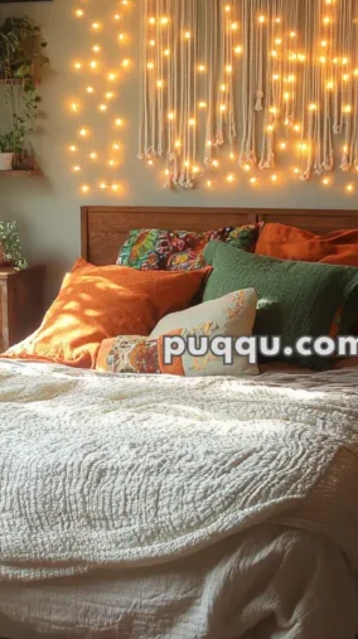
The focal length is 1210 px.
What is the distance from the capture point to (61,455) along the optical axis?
9.86ft

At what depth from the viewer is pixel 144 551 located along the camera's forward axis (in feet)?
9.33

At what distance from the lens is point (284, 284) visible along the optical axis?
4.08 metres

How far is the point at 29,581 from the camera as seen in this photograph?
9.79 ft

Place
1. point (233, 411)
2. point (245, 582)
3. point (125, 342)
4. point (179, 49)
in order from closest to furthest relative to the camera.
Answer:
point (245, 582) < point (233, 411) < point (125, 342) < point (179, 49)

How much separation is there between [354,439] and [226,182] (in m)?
1.87

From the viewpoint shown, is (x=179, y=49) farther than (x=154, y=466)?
Yes

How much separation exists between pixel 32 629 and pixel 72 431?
1.67 ft

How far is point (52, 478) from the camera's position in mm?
2965

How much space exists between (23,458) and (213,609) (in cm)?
62

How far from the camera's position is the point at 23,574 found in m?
2.98

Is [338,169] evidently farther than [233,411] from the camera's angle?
Yes

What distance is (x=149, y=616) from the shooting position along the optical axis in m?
2.89

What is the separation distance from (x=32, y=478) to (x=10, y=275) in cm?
187

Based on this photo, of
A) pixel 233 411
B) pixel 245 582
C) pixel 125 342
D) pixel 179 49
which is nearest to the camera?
pixel 245 582

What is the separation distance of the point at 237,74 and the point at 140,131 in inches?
18.0

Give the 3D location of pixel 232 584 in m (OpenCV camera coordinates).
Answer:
(0.12, 0.60, 2.76)

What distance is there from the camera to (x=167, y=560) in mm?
2819

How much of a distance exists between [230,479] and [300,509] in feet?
0.60

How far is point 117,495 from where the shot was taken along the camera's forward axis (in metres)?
2.90

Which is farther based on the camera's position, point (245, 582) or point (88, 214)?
point (88, 214)

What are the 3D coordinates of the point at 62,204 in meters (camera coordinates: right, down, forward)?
(-0.48, -0.48, 5.01)

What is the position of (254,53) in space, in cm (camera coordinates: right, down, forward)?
(29, -102, 465)
